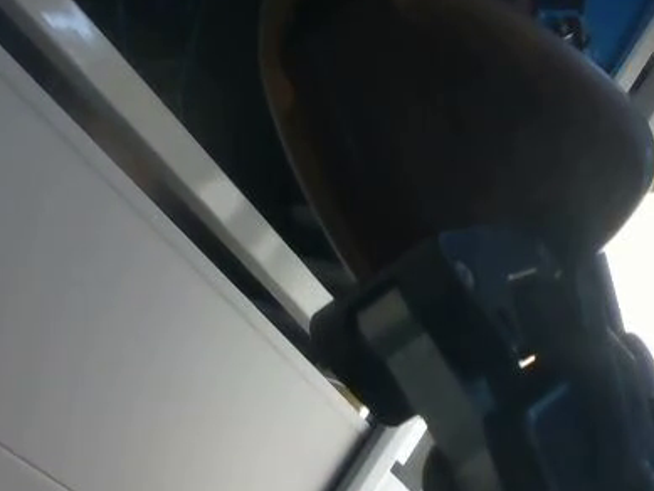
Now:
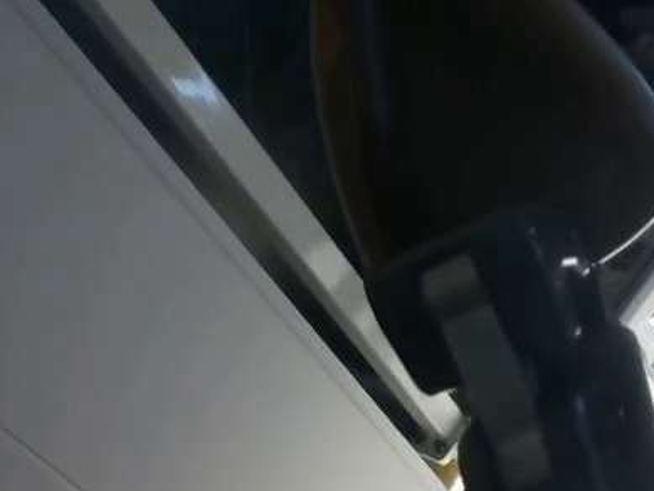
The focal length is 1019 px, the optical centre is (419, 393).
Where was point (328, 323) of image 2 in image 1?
[227, 256]
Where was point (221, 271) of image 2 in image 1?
[110, 208]
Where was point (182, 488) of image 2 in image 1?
[91, 428]
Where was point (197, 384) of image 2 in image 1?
[96, 323]
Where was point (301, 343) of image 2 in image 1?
[199, 276]
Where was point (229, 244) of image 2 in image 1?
[116, 180]
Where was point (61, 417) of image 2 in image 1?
out of view
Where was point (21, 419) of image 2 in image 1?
out of view
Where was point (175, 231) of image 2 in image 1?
[59, 169]
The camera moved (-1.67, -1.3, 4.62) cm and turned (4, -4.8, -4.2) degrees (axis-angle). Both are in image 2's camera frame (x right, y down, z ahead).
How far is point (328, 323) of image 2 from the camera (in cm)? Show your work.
Same point in image 1: (227, 256)
Lens distortion: small
Corrected for the turn = (227, 256) rotated by (-4, 4.8, 4.2) degrees = (323, 319)
Parallax in x = 323 - 328 = -5 px, too small to triangulate
Depth by eye ≈ 218.6 cm
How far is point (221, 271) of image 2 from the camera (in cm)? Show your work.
Same point in image 1: (110, 208)
Lens distortion: small
Corrected for the turn = (110, 208) rotated by (-4, 4.8, 4.2) degrees = (215, 265)
Parallax in x = 215 - 221 = -6 px, too small to triangulate
Depth by eye ≈ 149.7 cm
